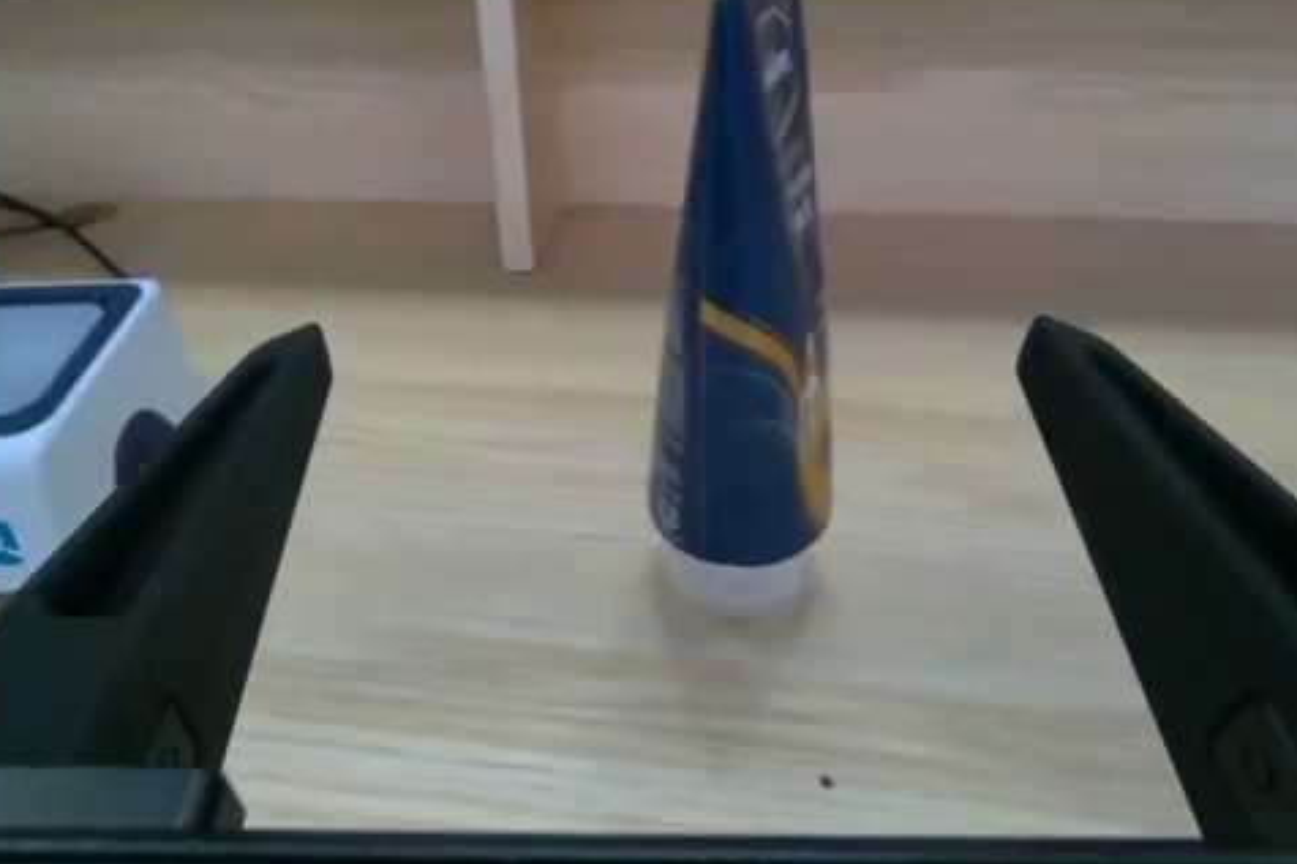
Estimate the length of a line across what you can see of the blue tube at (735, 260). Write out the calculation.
Actual size: about 3.4 cm
Opposite edges: (677, 260), (821, 260)
Apparent size = 821 - 677 = 144 px
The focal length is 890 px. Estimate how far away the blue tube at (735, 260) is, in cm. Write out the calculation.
Depth = focal length * actual size / apparent size = 890 * 3.4 / 144 = 21.0 cm
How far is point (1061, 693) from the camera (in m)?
0.26
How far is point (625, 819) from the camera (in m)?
0.24
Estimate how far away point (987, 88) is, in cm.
51.2
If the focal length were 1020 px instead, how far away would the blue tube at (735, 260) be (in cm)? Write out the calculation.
Depth = focal length * actual size / apparent size = 1020 * 3.4 / 144 = 24.1 cm
